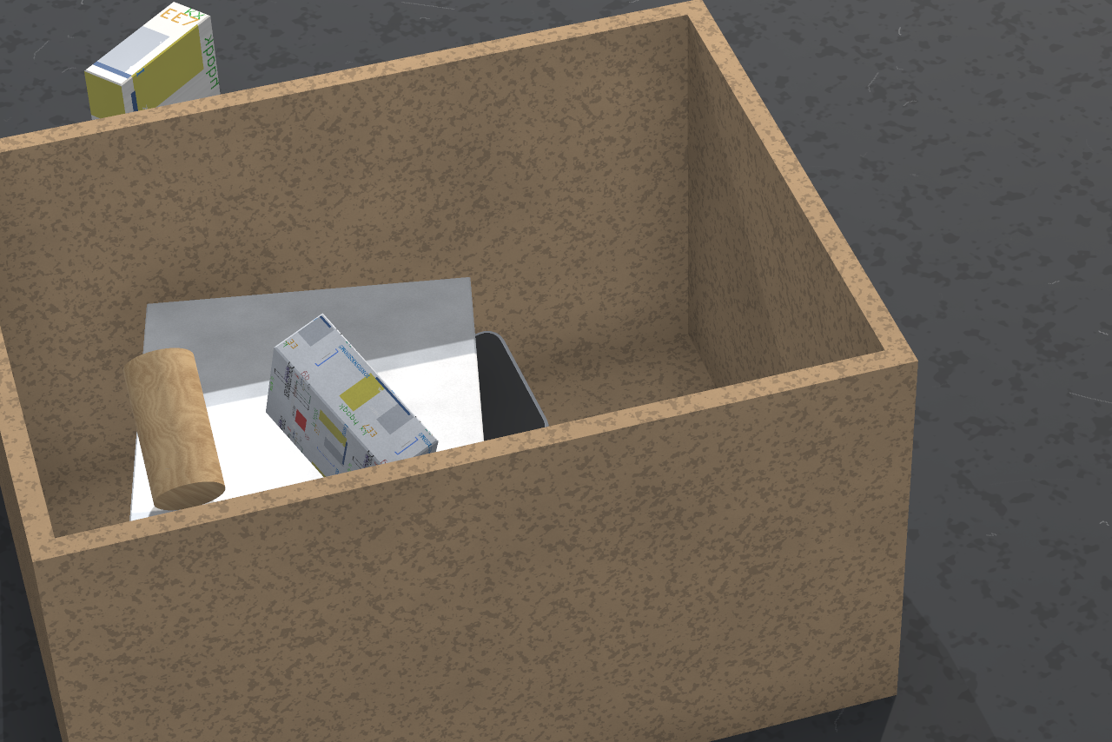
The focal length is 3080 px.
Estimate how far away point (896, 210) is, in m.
1.81
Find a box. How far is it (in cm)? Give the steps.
Pixel: (339, 404)
Edges: (278, 345), (384, 463)
Apparent span = √((384 − 278)² + (463 − 345)²) = 159 px
True span ≈ 7.3 cm
Distance = focal length × true span / apparent span = 3080 × 7.3 / 159 = 141.4 cm
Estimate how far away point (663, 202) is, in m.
1.66
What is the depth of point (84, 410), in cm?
163.5
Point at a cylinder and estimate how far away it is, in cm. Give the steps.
Pixel: (174, 429)
Edges: (138, 436), (209, 420)
Apparent span = √((209 − 138)² + (436 − 420)²) = 73 px
True span ≈ 3.3 cm
Distance = focal length × true span / apparent span = 3080 × 3.3 / 73 = 139.2 cm
